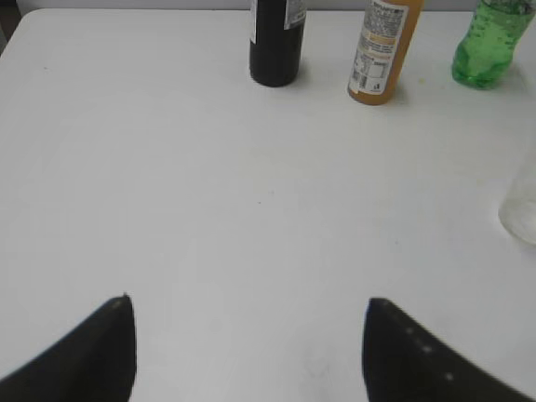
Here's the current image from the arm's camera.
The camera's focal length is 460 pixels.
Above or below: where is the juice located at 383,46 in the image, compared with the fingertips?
In the image, the juice located at 383,46 is above the fingertips.
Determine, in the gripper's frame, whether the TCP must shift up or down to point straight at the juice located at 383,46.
In the tool frame, pointing straight at the juice located at 383,46 requires the gripper to move up.
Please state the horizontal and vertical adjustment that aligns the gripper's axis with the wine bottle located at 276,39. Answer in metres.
Move the gripper 0.035 metres to the right and 0.072 metres up.
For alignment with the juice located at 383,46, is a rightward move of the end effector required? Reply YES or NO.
YES.
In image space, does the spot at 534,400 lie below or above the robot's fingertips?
The spot at 534,400 appears below the robot's fingertips in the picture.
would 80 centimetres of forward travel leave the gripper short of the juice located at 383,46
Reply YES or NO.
NO.
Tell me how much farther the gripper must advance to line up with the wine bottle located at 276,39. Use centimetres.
Close to 43.7 centimetres.
